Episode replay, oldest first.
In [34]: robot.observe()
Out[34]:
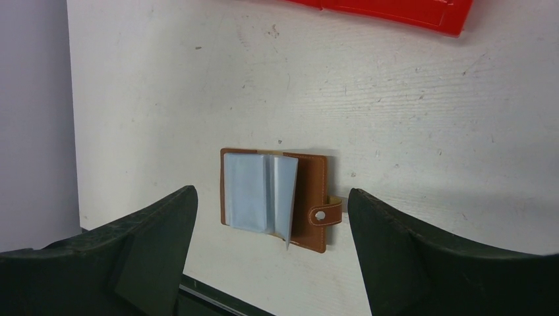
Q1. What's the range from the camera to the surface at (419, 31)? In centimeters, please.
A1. ~25.1 cm

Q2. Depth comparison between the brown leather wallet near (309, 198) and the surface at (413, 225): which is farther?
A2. the brown leather wallet near (309, 198)

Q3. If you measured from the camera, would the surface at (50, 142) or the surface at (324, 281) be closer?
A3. the surface at (324, 281)

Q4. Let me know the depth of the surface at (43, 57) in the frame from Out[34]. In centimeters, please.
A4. ~60.2 cm

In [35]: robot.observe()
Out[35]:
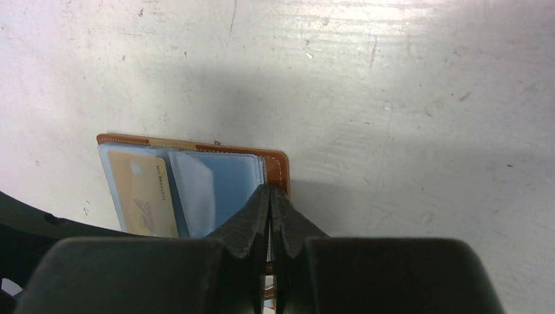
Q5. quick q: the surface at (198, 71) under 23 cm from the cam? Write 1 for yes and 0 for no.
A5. 1

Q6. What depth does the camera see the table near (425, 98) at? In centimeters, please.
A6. ~10.6 cm

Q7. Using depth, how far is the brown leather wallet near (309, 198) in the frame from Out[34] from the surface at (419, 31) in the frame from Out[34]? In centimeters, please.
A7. ~19.1 cm

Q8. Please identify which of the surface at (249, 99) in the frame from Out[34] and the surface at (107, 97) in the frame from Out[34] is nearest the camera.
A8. the surface at (249, 99) in the frame from Out[34]

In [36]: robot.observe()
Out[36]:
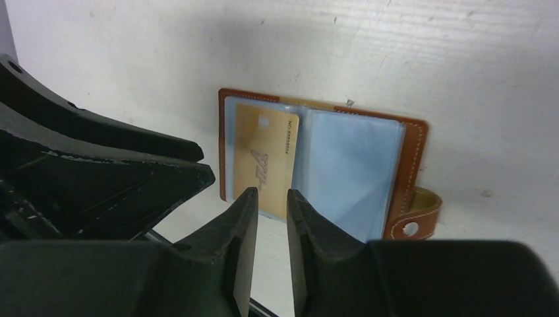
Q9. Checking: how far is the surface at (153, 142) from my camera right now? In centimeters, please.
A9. ~18.7 cm

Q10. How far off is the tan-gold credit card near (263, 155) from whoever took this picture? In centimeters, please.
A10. ~22.6 cm

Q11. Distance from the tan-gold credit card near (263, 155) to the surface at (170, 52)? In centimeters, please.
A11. ~13.7 cm

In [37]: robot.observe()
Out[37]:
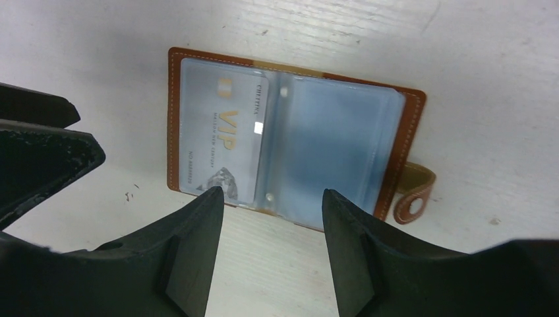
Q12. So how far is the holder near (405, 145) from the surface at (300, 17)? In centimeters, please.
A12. ~9.6 cm

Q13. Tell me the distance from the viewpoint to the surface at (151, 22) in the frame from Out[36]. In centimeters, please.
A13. ~26.7 cm

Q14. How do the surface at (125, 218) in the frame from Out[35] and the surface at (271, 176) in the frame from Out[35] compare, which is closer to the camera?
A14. the surface at (271, 176) in the frame from Out[35]

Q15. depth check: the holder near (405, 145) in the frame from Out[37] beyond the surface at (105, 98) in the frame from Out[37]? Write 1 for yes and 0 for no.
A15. 0

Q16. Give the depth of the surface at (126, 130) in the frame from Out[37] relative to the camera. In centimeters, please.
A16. ~22.0 cm

